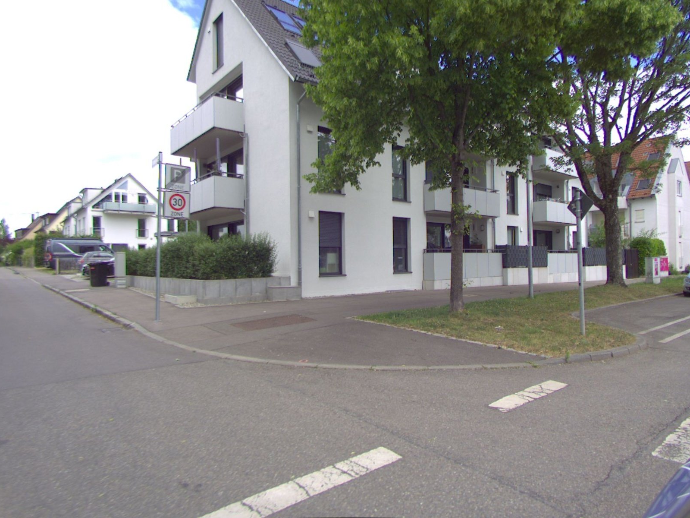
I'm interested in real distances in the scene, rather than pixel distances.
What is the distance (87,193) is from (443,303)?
47508 mm

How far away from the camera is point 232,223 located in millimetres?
18558

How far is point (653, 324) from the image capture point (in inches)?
370

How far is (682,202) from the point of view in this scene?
37104 millimetres

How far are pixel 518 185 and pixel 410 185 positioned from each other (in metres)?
8.66

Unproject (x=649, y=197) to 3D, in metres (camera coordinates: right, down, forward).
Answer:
(25.77, -4.97, 35.80)

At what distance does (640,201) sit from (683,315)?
3097 cm

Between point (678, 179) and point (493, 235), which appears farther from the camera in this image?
point (678, 179)

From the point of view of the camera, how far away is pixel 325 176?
990 centimetres

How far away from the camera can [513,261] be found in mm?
20858

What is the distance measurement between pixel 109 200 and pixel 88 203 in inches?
88.4

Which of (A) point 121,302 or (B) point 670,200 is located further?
(B) point 670,200

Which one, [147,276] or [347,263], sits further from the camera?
[147,276]

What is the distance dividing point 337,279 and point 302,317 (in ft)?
18.0

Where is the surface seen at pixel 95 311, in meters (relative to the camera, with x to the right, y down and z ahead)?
(-6.79, 1.37, 11.80)

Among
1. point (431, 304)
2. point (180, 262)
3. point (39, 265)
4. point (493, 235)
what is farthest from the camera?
point (39, 265)

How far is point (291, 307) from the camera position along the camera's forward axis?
11.2m

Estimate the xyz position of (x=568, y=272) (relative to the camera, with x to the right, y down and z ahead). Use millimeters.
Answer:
(12870, 749, 24461)

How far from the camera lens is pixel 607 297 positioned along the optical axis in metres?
14.2

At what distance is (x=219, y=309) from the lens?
36.1ft

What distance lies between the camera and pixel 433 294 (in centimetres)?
1498

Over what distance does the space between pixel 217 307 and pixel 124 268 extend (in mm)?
8914

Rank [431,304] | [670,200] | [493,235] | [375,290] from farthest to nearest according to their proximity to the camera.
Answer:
1. [670,200]
2. [493,235]
3. [375,290]
4. [431,304]
